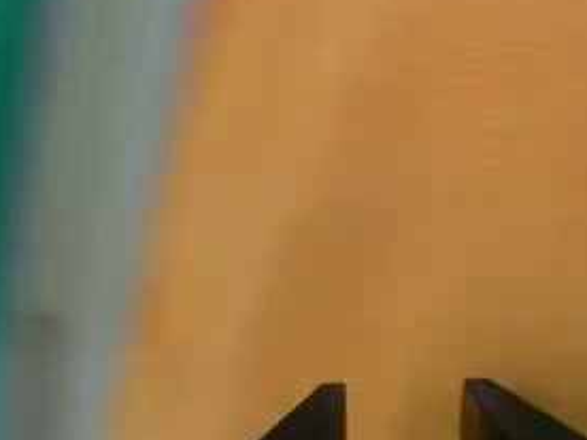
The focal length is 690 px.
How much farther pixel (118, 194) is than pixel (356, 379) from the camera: 5.4 cm.
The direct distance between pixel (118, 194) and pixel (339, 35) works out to 7.4 cm.
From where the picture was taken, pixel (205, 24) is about 17.0 cm away.
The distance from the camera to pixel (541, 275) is 11.4 cm.
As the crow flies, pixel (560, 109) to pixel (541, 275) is 2.8 cm.
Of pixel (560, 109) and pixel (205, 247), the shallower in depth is pixel (560, 109).
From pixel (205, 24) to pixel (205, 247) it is 5.4 cm.
